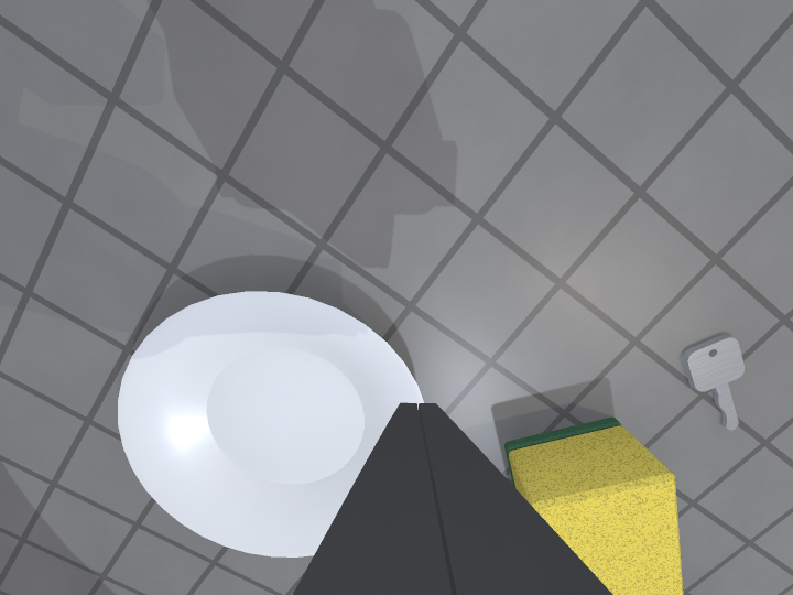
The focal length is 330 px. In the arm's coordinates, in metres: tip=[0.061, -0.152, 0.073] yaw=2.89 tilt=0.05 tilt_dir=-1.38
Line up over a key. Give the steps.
Key: at (716, 372)
Spot straight below the gripper: (409, 337)
Offset right in the image ≈ 0.153 m
Offset up in the image ≈ -0.012 m
Image right, in the arm's axes = (cos(yaw), sin(yaw)) = (cos(2.89), sin(2.89)) = (-0.969, 0.249)
Image up, in the arm's axes = (-sin(yaw), cos(yaw)) = (-0.249, -0.969)
Move = offset right · image right + offset up · image up = 0.153 · (-0.969, 0.249) + (-0.012) · (-0.249, -0.969) = (-0.145, 0.050) m
Goal = tip + move = (0.061, -0.152) + (-0.145, 0.050) = (-0.084, -0.102) m
Length of the move = √((-0.145)² + 0.050²) = 0.153 m
Lined up already (within 0.02 m)? 0.153 ≥ 0.02, so no
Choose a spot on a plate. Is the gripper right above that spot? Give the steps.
Plate: at (258, 417)
Spot straight below the gripper: (409, 337)
Offset right in the image ≈ -0.076 m
Offset up in the image ≈ -0.044 m
Image right, in the arm's axes = (cos(yaw), sin(yaw)) = (cos(2.89), sin(2.89)) = (-0.969, 0.249)
Image up, in the arm's axes = (-sin(yaw), cos(yaw)) = (-0.249, -0.969)
Move = offset right · image right + offset up · image up = -0.076 · (-0.969, 0.249) + (-0.044) · (-0.249, -0.969) = (0.085, 0.024) m
Goal = tip + move = (0.061, -0.152) + (0.085, 0.024) = (0.146, -0.128) m
Length of the move = √(0.085² + 0.024²) = 0.088 m
Lined up (within 0.02 m)? 0.088 ≥ 0.02, so no
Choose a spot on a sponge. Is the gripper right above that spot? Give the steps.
Sponge: at (605, 502)
Spot straight below the gripper: (409, 337)
Offset right in the image ≈ 0.082 m
Offset up in the image ≈ -0.055 m
Image right, in the arm's axes = (cos(yaw), sin(yaw)) = (cos(2.89), sin(2.89)) = (-0.969, 0.249)
Image up, in the arm's axes = (-sin(yaw), cos(yaw)) = (-0.249, -0.969)
Move = offset right · image right + offset up · image up = 0.082 · (-0.969, 0.249) + (-0.055) · (-0.249, -0.969) = (-0.066, 0.074) m
Goal = tip + move = (0.061, -0.152) + (-0.066, 0.074) = (-0.005, -0.078) m
Length of the move = √((-0.066)² + 0.074²) = 0.099 m
Lined up (within 0.02 m)? 0.099 ≥ 0.02, so no
